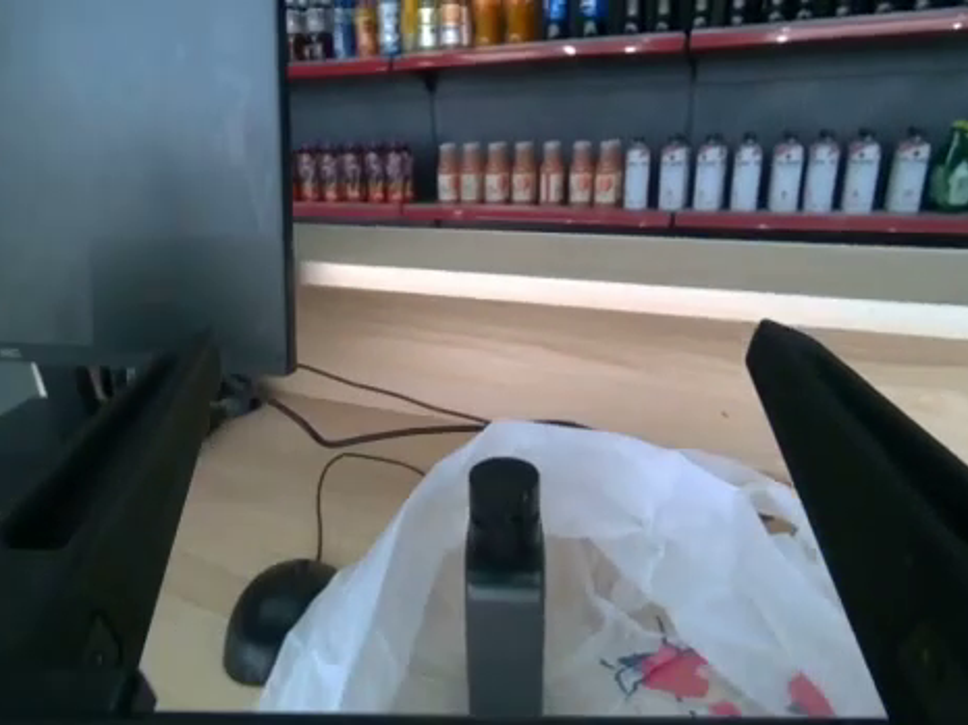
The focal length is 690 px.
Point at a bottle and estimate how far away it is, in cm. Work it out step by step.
Position in the image: (503, 593)
Opposite edges: (466, 586), (543, 586)
Apparent span = 543 - 466 = 77 px
Real span ≈ 3.3 cm
Distance = focal length * real span / apparent span = 690 * 3.3 / 77 = 29.6 cm
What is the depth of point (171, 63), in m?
0.48
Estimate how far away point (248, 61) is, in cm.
46.9
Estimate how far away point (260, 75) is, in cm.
46.9
